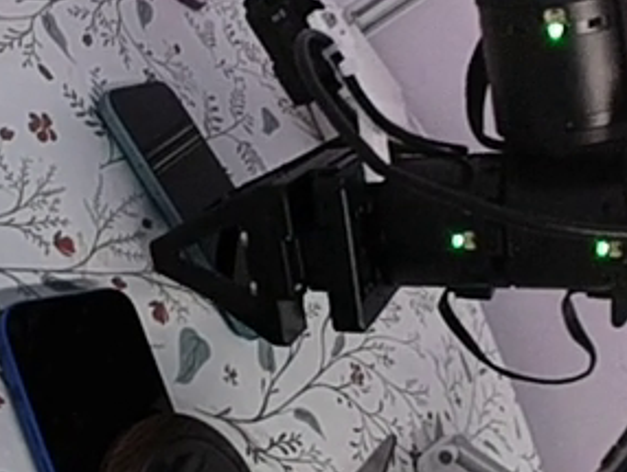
What's the camera-distance offset of the point at (180, 185) beyond the point at (354, 141)?
A. 3in B. 5in C. 11in
A.
How far back from the lens is the point at (261, 231)?
A. 11in B. 19in C. 7in D. 4in
A.
What distance separates the point at (215, 402) from the camera?
A. 43in B. 24in C. 13in D. 78in
C.
In this picture, how far from the camera is the point at (542, 132)?
A. 10in B. 5in
A.
Could you check which is nearer to the camera, the point at (147, 326) or the point at (33, 435)?
A. the point at (147, 326) B. the point at (33, 435)
B.
